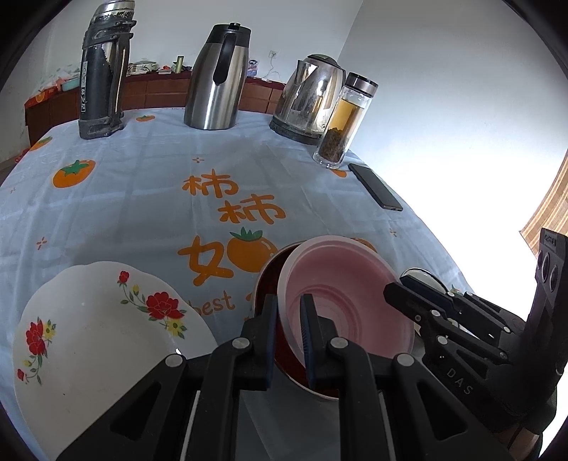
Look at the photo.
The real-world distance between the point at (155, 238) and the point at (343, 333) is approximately 20.6 cm.
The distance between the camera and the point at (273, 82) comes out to 189.5 cm.
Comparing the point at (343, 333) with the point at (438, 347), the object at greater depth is the point at (343, 333).
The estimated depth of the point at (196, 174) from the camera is 29.3 cm.
